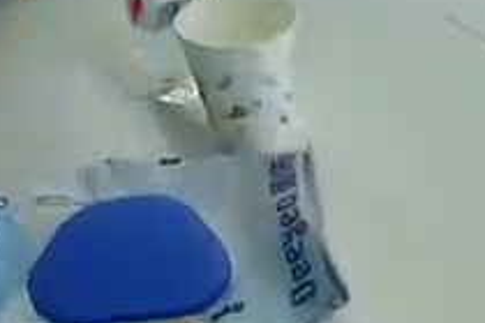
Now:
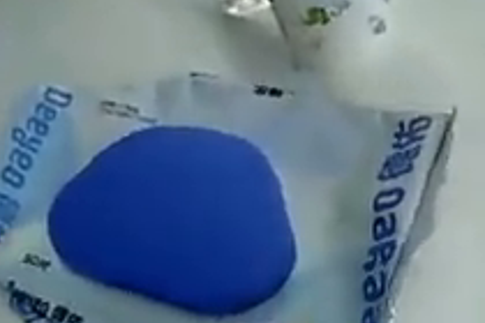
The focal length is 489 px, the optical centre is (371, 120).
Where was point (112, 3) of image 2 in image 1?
[61, 83]
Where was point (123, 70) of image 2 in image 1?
[79, 145]
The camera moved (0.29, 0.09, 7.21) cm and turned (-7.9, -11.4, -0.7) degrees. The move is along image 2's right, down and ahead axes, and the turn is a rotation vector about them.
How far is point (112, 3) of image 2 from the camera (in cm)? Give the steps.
Match in image 1: (61, 83)
Lens distortion: too large to triangulate
Depth ≈ 30.4 cm
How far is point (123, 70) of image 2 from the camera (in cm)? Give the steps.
Match in image 1: (79, 145)
Lens distortion: too large to triangulate
Depth ≈ 24.8 cm
